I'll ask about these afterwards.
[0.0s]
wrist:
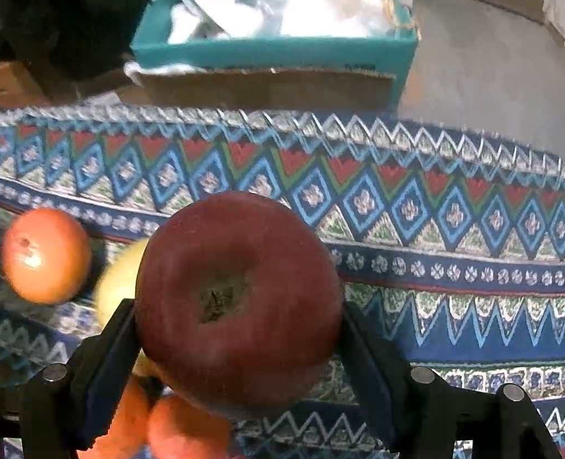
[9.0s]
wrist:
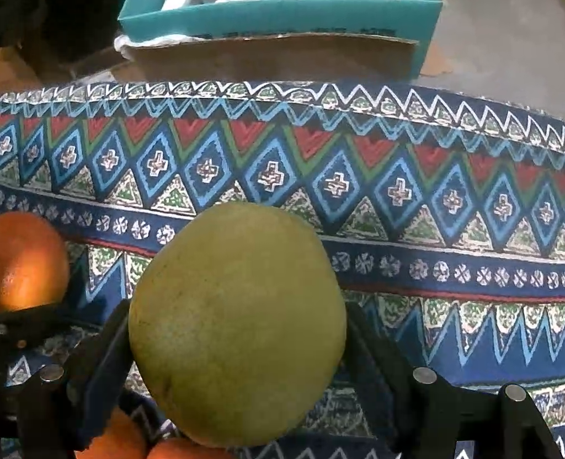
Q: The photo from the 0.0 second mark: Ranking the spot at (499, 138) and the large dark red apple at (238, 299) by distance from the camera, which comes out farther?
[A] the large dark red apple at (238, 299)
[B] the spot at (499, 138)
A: [B] the spot at (499, 138)
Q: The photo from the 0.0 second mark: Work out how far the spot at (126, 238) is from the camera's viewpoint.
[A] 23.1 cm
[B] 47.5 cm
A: [A] 23.1 cm
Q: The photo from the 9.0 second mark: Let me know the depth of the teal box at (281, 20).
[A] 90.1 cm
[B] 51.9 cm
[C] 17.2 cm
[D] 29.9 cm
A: [D] 29.9 cm
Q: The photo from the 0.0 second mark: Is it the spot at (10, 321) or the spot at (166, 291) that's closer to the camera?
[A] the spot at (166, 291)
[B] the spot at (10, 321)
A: [A] the spot at (166, 291)
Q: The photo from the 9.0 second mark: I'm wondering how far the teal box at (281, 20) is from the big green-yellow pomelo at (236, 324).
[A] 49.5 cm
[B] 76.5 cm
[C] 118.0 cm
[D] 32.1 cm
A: [D] 32.1 cm
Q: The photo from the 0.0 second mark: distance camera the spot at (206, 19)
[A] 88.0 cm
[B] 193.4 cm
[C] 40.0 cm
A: [C] 40.0 cm
